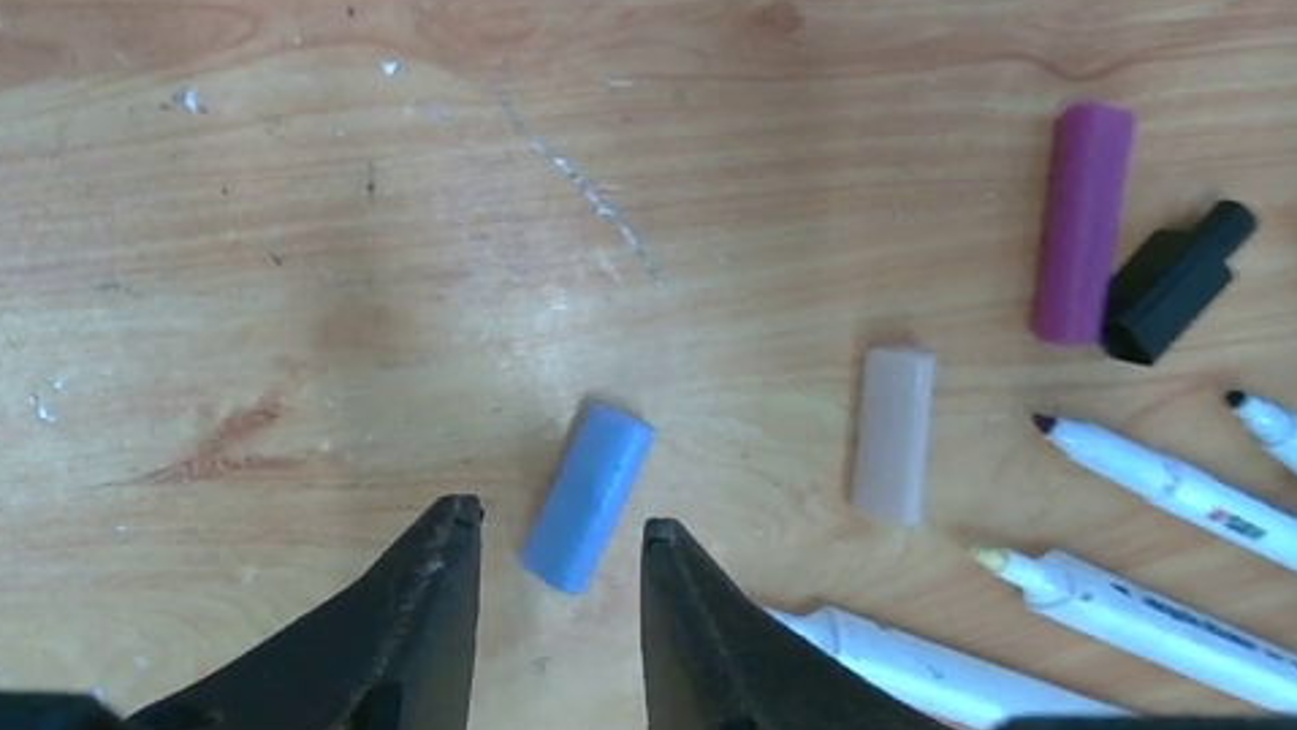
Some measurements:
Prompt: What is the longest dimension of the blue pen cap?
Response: Around 3.1 cm

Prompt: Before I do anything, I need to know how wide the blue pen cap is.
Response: Around 1.2 cm

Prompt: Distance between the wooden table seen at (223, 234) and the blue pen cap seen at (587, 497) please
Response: Around 7.0 cm

